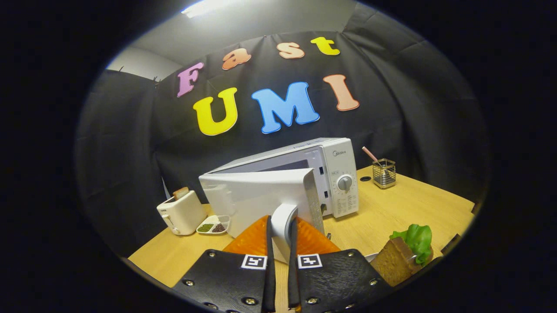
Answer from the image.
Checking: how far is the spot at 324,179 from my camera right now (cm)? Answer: 34.8 cm
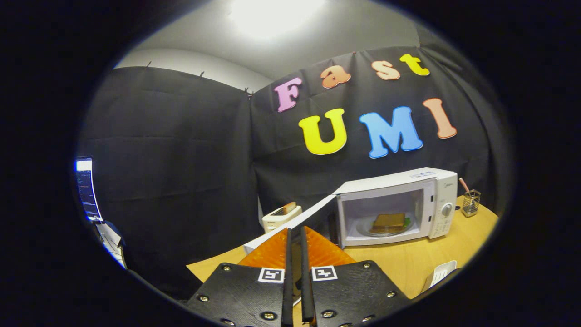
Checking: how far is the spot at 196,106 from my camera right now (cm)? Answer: 76.6 cm
